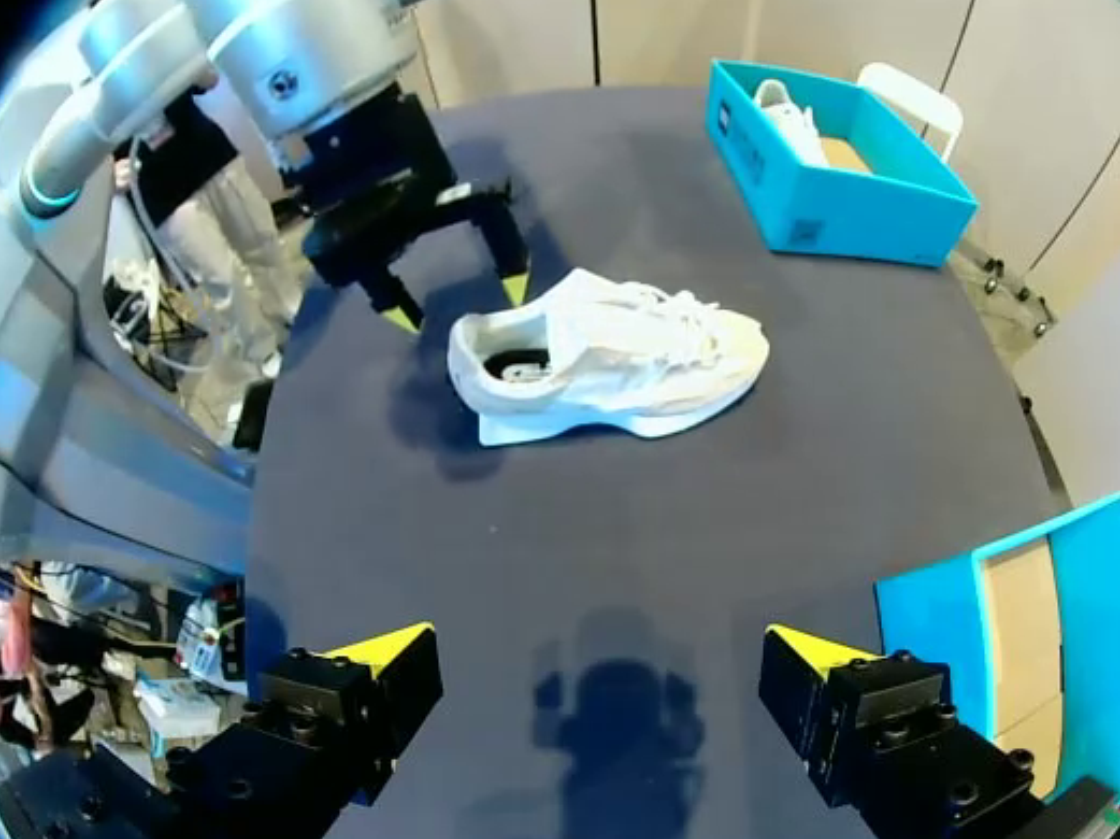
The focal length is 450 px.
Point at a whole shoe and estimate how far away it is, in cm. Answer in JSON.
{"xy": [605, 360], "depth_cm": 32.7}
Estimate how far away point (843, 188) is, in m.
0.389
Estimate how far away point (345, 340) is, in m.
0.475
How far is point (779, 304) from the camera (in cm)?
46.8
